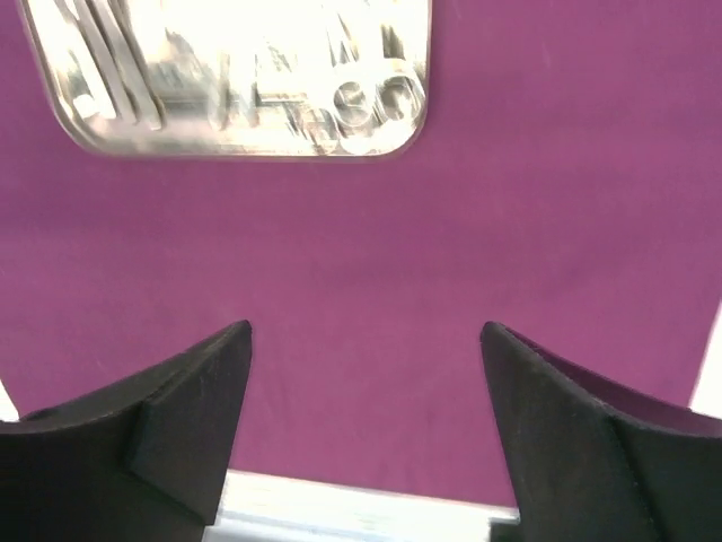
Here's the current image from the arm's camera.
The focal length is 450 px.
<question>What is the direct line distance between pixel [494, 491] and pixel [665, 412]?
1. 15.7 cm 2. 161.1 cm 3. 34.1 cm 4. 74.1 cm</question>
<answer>3</answer>
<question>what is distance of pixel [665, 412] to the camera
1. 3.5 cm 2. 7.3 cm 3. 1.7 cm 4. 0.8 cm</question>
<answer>2</answer>
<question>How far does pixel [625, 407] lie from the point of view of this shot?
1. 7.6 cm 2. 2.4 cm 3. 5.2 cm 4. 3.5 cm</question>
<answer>1</answer>
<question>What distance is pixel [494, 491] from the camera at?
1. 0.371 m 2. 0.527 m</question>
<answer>1</answer>
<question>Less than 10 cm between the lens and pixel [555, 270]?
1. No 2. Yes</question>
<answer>1</answer>
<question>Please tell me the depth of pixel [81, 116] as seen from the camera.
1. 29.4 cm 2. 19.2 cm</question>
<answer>1</answer>
